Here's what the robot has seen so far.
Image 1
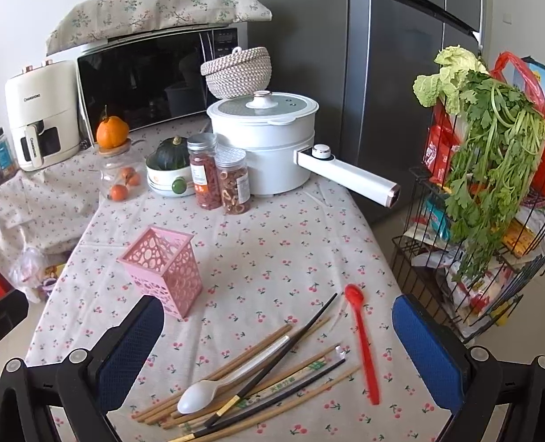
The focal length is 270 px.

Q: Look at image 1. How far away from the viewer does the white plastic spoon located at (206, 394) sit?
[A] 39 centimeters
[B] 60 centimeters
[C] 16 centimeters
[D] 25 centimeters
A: [D] 25 centimeters
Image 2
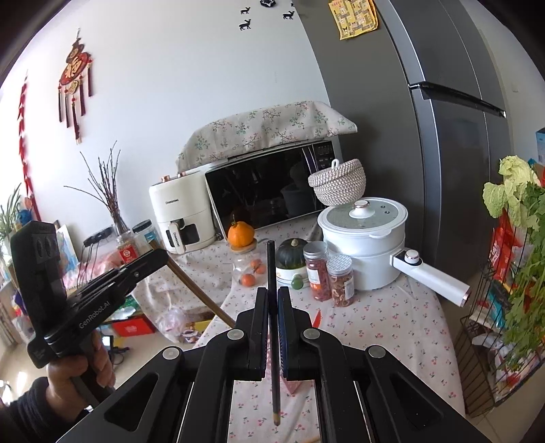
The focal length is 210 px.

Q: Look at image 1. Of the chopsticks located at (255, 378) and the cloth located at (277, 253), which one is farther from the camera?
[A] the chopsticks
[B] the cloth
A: [B] the cloth
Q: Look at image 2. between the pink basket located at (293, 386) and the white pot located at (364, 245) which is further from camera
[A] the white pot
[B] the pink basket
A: [A] the white pot
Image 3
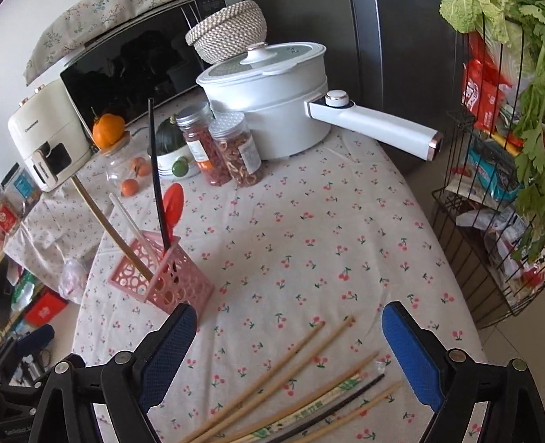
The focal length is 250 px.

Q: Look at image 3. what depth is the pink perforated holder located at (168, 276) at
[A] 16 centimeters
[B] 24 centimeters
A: [B] 24 centimeters
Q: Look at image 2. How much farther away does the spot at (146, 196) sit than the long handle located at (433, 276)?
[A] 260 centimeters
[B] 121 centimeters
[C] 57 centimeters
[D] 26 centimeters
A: [C] 57 centimeters
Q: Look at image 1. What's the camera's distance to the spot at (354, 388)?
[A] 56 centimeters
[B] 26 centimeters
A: [B] 26 centimeters
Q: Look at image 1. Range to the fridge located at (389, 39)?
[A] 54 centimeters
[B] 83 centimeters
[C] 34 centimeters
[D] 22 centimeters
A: [A] 54 centimeters
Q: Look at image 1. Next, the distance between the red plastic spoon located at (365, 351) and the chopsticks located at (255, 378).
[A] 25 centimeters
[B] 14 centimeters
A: [B] 14 centimeters
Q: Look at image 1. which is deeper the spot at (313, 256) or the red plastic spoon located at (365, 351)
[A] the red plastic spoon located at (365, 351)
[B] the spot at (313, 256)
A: [B] the spot at (313, 256)
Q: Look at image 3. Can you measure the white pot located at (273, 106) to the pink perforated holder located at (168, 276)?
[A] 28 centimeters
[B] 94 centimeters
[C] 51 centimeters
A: [A] 28 centimeters
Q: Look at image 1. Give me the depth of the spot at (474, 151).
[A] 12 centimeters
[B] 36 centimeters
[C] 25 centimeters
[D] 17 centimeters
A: [C] 25 centimeters
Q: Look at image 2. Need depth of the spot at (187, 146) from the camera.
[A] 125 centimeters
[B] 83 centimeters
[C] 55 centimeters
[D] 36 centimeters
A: [C] 55 centimeters
